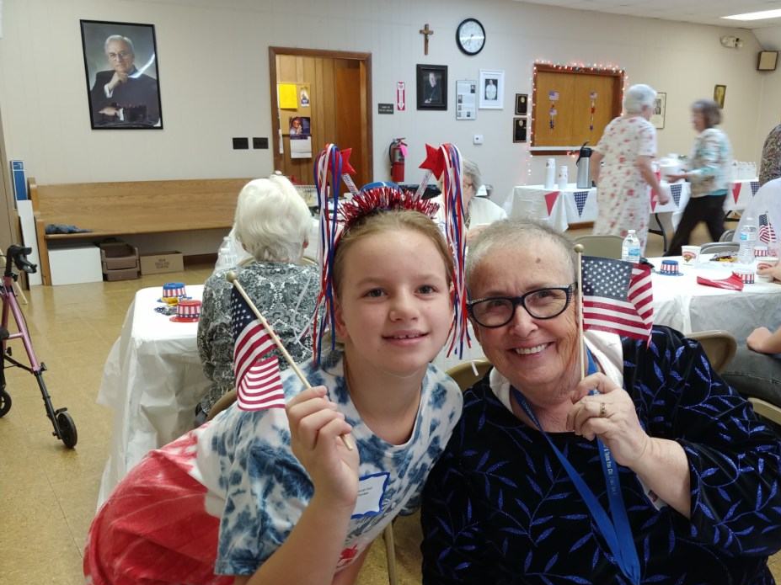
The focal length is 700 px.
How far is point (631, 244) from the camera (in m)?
3.56
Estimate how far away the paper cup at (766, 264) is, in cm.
344.3
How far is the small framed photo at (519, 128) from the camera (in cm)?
1039.1
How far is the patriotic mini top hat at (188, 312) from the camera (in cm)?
275.6
